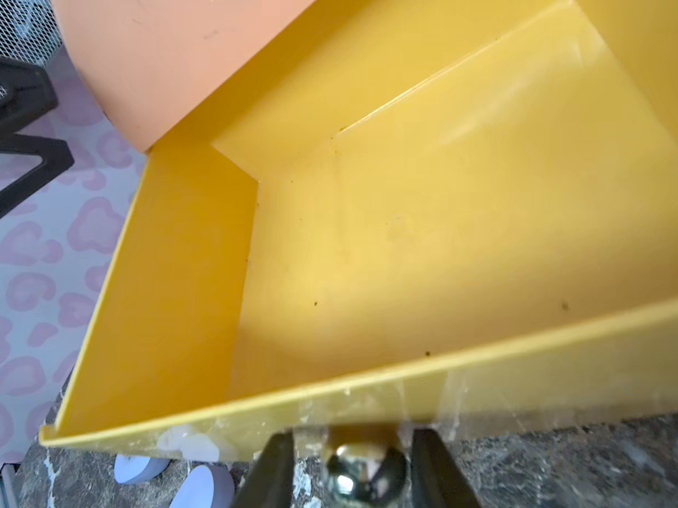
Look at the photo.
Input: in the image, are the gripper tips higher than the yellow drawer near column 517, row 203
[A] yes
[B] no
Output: [B] no
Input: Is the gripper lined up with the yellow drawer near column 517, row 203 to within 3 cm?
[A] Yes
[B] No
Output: [B] No
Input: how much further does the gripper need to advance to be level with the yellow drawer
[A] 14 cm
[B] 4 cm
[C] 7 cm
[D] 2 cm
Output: [C] 7 cm
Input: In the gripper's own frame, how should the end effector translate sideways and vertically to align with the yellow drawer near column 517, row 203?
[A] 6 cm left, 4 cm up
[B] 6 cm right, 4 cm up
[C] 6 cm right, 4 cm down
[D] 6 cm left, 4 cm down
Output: [B] 6 cm right, 4 cm up
